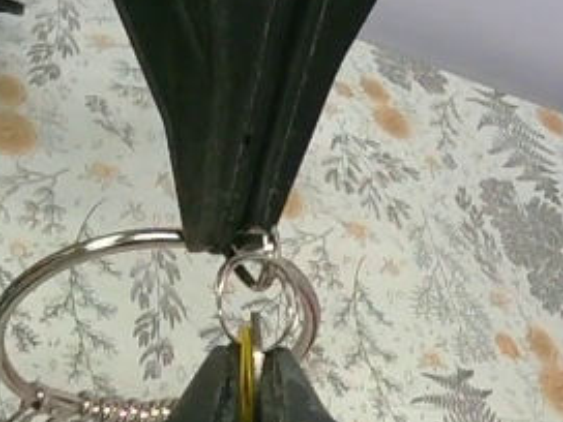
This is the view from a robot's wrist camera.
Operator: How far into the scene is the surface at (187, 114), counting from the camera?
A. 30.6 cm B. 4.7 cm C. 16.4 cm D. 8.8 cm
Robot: C
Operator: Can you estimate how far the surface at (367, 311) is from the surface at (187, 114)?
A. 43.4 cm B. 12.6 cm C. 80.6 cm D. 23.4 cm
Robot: A
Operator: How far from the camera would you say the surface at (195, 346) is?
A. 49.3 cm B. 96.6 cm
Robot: A
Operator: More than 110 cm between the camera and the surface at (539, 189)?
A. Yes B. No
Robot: B
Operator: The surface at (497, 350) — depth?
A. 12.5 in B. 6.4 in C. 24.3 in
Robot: C
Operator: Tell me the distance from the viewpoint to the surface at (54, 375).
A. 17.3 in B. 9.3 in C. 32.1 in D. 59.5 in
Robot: A
